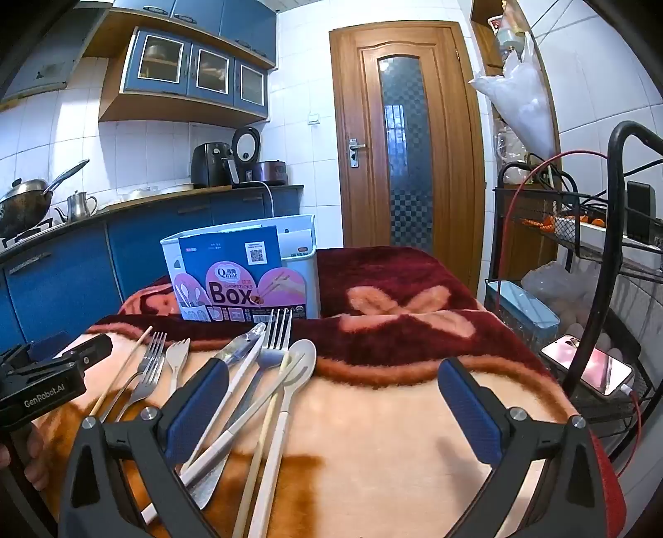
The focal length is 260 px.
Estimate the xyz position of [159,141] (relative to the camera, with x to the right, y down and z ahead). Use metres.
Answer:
(-0.971, -0.821, 1.002)

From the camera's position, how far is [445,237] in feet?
4.49

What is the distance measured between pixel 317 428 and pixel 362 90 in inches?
65.08

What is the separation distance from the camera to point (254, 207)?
3.918 feet

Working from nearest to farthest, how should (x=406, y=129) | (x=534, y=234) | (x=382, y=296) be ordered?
(x=382, y=296) < (x=534, y=234) < (x=406, y=129)

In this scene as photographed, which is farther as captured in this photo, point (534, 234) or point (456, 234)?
point (456, 234)

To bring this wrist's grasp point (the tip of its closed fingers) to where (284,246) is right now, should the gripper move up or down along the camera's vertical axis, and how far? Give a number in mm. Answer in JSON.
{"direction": "up", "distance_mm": 87}

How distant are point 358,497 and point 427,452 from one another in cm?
4.7

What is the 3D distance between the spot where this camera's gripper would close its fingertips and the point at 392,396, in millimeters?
66

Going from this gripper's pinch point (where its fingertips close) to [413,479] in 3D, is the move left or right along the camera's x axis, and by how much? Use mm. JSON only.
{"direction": "right", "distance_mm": 41}

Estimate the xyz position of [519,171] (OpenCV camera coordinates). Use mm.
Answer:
(846, -526, 828)

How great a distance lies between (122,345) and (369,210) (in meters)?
1.43

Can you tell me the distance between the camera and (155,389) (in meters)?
0.17

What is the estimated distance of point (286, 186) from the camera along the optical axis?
141.2cm

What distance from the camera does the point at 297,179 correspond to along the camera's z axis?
5.140 ft

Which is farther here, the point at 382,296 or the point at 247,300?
the point at 382,296

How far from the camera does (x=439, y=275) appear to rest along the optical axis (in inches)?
14.79

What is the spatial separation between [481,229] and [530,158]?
610 mm

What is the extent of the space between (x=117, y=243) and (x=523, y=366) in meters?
0.93

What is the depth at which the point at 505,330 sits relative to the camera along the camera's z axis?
0.714 feet

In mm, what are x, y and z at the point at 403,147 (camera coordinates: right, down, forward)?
(407, -803, 1260)

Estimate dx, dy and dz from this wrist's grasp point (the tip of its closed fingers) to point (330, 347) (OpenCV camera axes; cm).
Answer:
(-0.3, 1.8, 9.6)

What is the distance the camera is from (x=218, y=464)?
10.9 cm

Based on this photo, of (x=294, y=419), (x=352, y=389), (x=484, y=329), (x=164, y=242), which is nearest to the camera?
(x=294, y=419)

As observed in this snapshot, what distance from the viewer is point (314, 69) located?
1.22 meters

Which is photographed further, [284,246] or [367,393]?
[284,246]

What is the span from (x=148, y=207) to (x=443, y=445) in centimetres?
92.5
